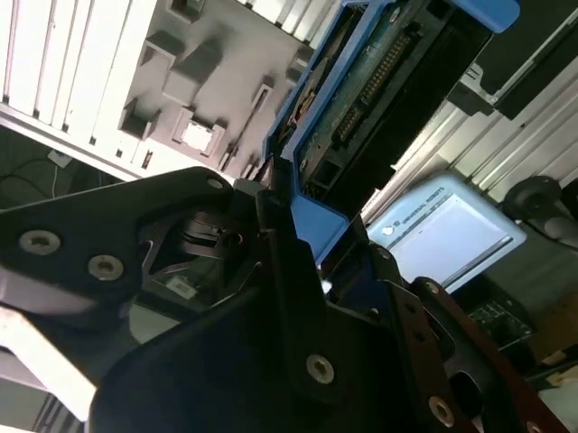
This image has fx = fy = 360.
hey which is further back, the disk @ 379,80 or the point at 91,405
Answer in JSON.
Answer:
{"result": "disk @ 379,80"}
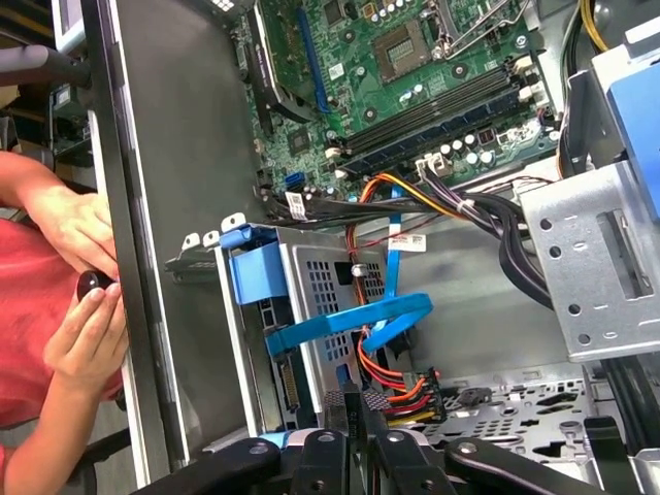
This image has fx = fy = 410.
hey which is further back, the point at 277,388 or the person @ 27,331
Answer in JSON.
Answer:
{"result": "person @ 27,331"}
